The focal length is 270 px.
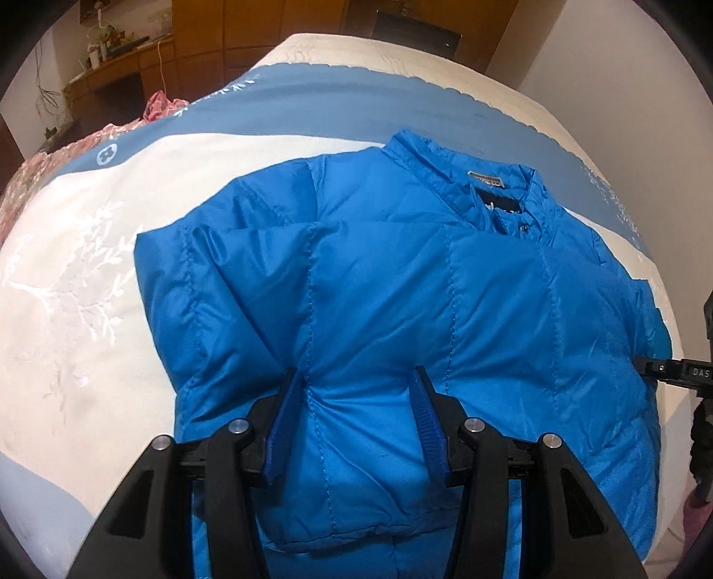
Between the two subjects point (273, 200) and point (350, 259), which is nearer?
point (350, 259)

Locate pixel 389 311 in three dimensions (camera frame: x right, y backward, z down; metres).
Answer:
(0.013, -0.114, 0.003)

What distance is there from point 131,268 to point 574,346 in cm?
29.9

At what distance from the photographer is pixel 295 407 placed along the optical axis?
0.100 m

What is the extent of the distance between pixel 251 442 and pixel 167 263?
86 millimetres

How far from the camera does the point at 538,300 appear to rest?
0.125 meters

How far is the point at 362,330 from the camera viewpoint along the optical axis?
0.113 m

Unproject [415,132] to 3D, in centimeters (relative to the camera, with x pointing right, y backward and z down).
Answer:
(6.5, -26.9, -20.0)

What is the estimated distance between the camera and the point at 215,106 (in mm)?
234

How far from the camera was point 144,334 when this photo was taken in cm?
13.2

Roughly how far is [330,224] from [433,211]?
0.088 m

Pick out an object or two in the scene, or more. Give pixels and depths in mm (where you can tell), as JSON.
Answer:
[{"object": "bright blue puffer jacket", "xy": [401, 302], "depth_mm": 115}, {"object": "bed cover", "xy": [75, 276]}]

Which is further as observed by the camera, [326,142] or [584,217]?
[584,217]

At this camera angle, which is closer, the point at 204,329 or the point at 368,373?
the point at 204,329

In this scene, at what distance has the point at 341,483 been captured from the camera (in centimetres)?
9.4

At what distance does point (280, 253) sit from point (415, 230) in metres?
0.063

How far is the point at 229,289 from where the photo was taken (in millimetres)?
104

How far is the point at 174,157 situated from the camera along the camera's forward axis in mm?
190
